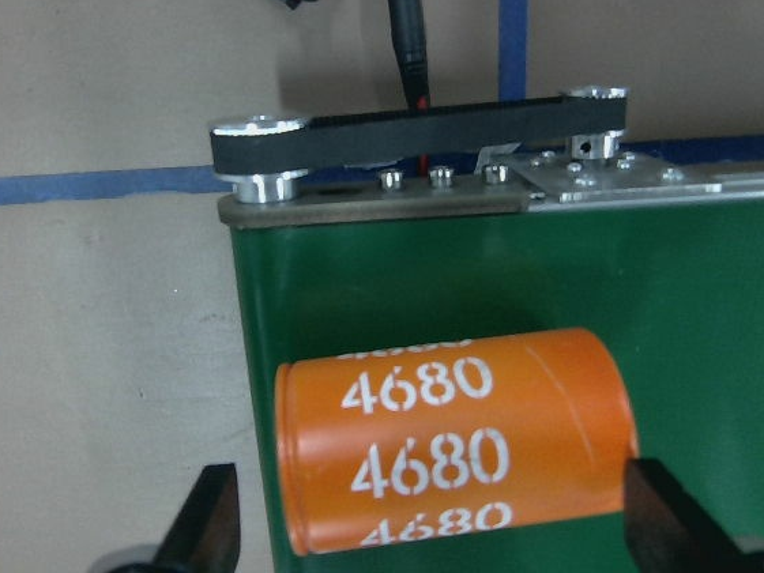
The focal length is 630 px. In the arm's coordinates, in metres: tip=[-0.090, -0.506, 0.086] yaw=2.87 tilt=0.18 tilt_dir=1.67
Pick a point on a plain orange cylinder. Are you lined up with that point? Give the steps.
Plain orange cylinder: pixel (471, 436)
Going straight down, the gripper lands at: (425, 475)
Gap right in the image ≈ 0.009 m
Gap up in the image ≈ 0.020 m
Image right, in the arm's axes = (cos(yaw), sin(yaw)) = (cos(2.87), sin(2.87)) = (-0.963, 0.268)
Image up, in the arm's axes = (-sin(yaw), cos(yaw)) = (-0.268, -0.963)
Move = gap right * image right + gap up * image up = 0.009 * (-0.963, 0.268) + 0.020 * (-0.268, -0.963) = (-0.014, -0.017) m
Goal = tip + move = (-0.090, -0.506) + (-0.014, -0.017) = (-0.104, -0.523) m
Distance to move = sqrt((-0.014)^2 + (-0.017)^2) = 0.022 m
Lined up (within 0.02 m)? 0.022 >= 0.02, so no
